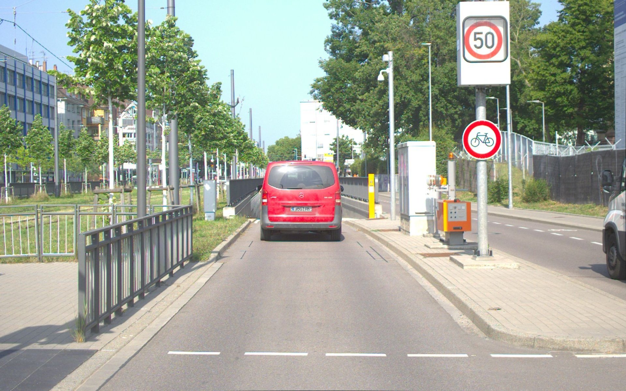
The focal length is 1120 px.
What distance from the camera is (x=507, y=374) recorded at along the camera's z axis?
855cm

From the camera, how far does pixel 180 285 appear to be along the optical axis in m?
14.9

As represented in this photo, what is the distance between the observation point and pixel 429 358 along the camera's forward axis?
9.25 m

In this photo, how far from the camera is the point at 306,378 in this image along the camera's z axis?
8.27 m

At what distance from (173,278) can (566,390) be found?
8617 mm

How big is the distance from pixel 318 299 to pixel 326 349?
12.5ft

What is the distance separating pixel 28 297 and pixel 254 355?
4996 mm

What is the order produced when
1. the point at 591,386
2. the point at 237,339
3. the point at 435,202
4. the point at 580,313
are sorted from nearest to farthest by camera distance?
the point at 591,386, the point at 237,339, the point at 580,313, the point at 435,202

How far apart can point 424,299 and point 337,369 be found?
499 centimetres

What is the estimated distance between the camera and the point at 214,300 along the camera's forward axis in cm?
1330

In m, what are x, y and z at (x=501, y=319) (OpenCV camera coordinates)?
(1.88, 1.25, 10.96)

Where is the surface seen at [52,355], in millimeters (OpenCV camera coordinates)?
(-2088, 1319, 9020)

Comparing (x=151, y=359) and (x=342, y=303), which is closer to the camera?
(x=151, y=359)

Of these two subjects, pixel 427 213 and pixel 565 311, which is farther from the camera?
pixel 427 213

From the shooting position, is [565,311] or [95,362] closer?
[95,362]

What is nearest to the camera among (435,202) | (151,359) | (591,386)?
(591,386)

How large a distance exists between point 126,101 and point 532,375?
49.1ft

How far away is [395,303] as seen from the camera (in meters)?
13.2

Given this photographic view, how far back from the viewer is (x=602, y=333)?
10051mm

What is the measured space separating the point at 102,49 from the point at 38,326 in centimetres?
1119

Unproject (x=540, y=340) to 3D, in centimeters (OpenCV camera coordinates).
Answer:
(199, 128, 967)

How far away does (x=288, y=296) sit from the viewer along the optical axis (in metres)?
13.9

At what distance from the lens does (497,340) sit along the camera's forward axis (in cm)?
1028
